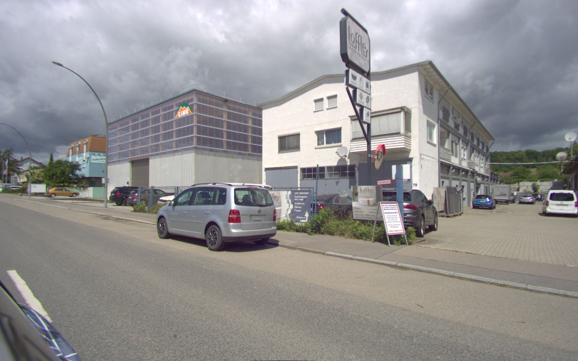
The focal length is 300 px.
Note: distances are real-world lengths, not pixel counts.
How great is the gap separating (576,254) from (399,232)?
4.20 metres

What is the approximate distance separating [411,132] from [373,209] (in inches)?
501

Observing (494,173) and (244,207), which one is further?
(494,173)

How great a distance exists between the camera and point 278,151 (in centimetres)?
2698

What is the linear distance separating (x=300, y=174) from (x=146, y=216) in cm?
1256

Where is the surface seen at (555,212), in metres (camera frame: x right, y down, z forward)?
(19.98, 2.38, 22.14)

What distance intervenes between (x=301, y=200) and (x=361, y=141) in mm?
11404

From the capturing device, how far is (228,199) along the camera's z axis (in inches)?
281

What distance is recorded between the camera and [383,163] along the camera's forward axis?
20.7 m

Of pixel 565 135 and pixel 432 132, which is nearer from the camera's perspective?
pixel 432 132

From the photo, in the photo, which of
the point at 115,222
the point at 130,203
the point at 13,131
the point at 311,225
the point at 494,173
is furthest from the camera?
the point at 494,173

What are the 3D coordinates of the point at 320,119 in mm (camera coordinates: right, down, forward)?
(2914, -4666, 24145)

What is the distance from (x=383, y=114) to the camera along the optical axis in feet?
63.7

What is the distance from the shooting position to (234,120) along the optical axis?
138ft

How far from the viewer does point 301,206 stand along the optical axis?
1052 cm

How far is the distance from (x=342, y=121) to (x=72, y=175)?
5585cm

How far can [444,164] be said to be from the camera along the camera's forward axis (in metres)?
25.4

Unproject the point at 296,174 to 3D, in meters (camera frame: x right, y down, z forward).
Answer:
(1.04, -0.37, 25.58)

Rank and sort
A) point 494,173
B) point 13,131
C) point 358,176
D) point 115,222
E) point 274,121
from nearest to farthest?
point 115,222
point 358,176
point 274,121
point 13,131
point 494,173

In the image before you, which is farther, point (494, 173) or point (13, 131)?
point (494, 173)

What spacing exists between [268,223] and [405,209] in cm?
376

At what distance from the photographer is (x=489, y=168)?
47.0m

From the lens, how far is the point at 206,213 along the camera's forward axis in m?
7.53
